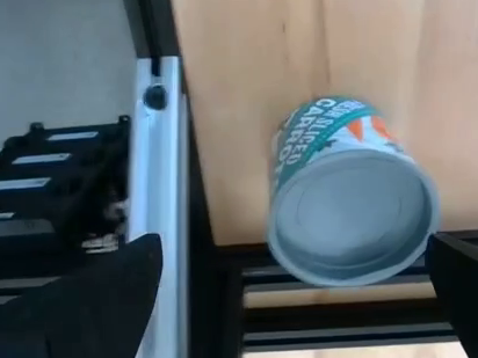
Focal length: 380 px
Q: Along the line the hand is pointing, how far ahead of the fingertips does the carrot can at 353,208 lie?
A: approx. 0.036 m
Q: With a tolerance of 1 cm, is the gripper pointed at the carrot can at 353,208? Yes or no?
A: no
